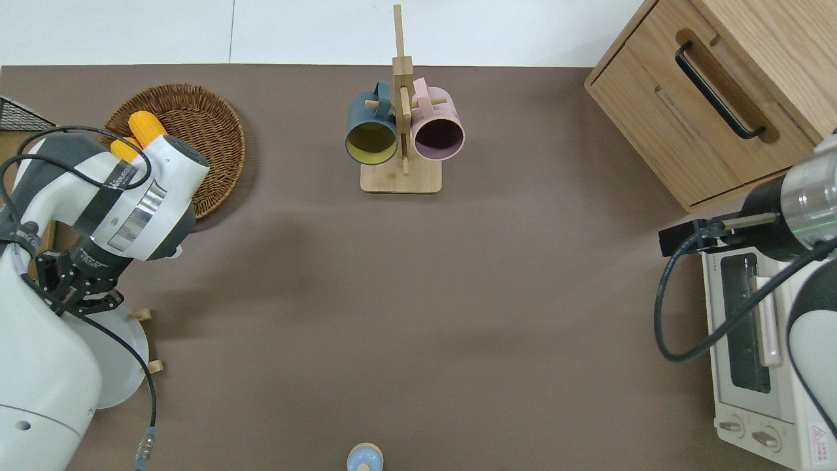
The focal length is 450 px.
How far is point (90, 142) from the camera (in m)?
0.515
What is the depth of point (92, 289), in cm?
67.6
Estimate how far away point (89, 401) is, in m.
0.414
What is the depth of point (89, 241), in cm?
63.1
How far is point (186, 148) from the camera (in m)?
0.608
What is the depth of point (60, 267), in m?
0.660
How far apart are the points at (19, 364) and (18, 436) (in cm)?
5.9
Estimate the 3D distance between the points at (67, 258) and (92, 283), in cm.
4.8
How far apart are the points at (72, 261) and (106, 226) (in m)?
0.182
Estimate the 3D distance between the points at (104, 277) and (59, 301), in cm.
10.2
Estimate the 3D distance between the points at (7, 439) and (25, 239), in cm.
18.8
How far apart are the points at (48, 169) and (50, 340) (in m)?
0.186
